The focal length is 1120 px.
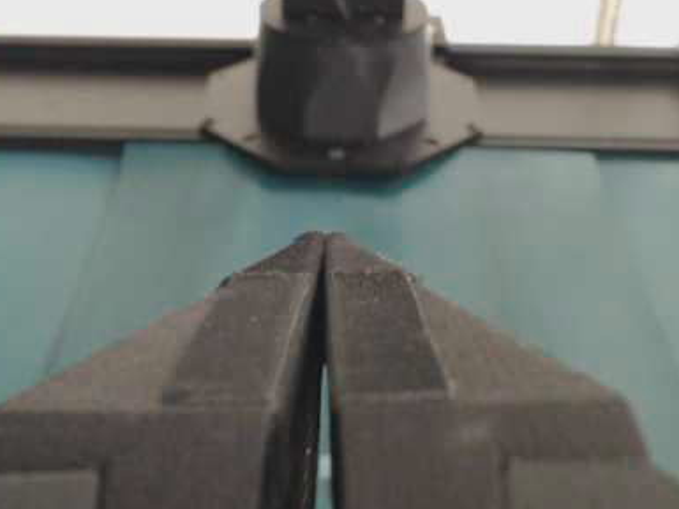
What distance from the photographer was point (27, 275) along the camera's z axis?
2.162ft

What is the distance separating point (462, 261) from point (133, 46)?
0.40 m

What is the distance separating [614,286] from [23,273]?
1.131ft

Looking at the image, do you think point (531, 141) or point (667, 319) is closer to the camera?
point (667, 319)

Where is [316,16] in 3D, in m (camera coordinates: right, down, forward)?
(-0.015, -0.157, 0.733)

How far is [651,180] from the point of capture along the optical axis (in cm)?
78.4

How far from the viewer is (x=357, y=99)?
2.453 ft

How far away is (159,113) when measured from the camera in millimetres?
844

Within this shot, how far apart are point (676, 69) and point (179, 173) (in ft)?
1.45

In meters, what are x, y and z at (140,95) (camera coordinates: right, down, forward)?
(-0.155, -0.124, 0.871)

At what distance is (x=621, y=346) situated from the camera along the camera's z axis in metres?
0.60

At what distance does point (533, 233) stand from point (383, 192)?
0.10 metres

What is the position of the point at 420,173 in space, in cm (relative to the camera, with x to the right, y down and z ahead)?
(5.5, -5.5, 76.4)

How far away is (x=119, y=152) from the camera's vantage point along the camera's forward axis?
0.80 m

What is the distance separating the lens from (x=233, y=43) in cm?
93.0

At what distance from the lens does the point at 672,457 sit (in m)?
0.53

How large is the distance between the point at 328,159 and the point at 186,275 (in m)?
0.15

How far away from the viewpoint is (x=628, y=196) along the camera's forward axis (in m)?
0.76

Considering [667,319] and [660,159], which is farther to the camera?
[660,159]

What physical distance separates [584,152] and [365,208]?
18.2 cm
